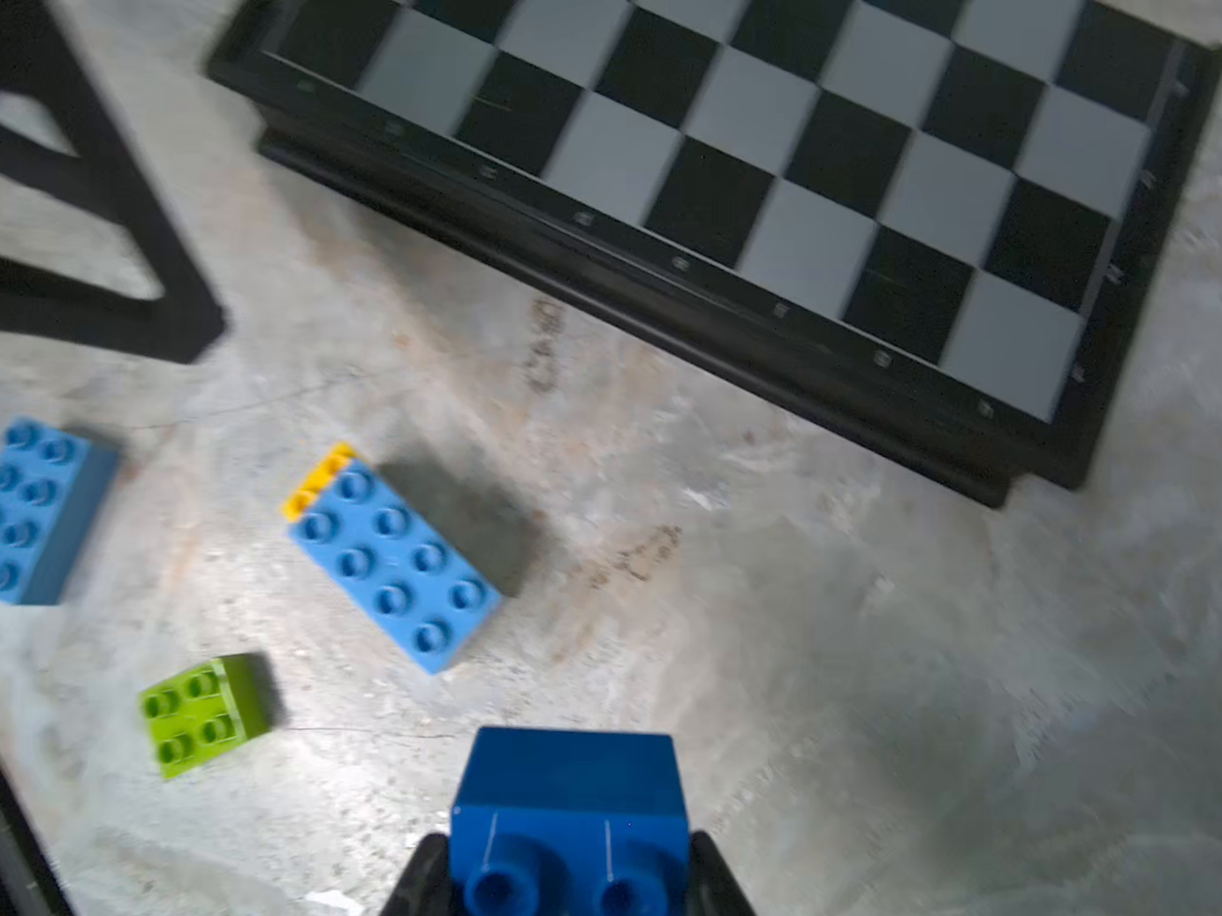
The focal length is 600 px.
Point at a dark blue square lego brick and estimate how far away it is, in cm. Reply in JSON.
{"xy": [567, 859], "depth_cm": 7.4}
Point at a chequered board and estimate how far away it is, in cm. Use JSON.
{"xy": [891, 156], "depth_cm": 22.1}
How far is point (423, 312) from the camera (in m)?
0.248
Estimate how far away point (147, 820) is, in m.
0.228
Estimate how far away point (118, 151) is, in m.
0.114
